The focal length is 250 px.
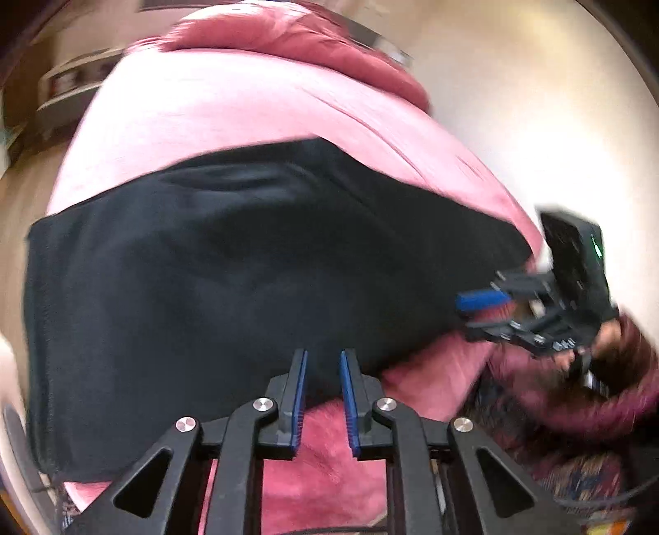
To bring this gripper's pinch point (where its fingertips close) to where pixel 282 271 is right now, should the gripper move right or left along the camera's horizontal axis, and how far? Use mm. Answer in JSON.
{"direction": "left", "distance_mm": 30}

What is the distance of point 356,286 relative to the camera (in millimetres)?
210

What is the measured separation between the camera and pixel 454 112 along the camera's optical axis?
141.2 cm

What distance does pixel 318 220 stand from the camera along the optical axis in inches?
9.23

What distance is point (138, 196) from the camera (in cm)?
16.3

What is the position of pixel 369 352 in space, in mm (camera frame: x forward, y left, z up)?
(184, -36, -51)

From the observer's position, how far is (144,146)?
21.0 centimetres

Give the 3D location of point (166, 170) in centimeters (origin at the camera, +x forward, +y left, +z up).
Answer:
(18.4, 14.5, 10.7)

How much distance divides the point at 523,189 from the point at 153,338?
1.939 m

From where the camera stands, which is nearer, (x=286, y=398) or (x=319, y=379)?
(x=286, y=398)

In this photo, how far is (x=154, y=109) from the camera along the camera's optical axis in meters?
0.250

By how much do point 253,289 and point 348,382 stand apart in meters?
0.110

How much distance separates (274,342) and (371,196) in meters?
0.208

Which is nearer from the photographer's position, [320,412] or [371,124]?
[320,412]

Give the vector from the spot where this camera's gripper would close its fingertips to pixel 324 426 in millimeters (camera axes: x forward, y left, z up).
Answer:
(28, -2, -65)

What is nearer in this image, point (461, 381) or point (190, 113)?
point (461, 381)

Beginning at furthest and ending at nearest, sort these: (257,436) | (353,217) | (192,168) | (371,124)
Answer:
(371,124), (353,217), (192,168), (257,436)

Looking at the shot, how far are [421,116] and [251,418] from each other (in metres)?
1.335

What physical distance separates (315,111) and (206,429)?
0.530 metres

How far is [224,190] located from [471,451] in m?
0.242

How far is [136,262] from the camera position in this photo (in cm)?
14.4

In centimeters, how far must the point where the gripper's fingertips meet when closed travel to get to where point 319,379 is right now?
4.3

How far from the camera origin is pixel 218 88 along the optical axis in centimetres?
34.3

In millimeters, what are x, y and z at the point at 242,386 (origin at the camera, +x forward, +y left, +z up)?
(139, 48, -61)

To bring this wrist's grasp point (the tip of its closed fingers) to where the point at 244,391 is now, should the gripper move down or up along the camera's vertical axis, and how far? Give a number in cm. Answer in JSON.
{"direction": "down", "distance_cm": 2.9}

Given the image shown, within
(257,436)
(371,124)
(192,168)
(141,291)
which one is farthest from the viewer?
(371,124)

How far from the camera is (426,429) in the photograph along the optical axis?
0.066 m
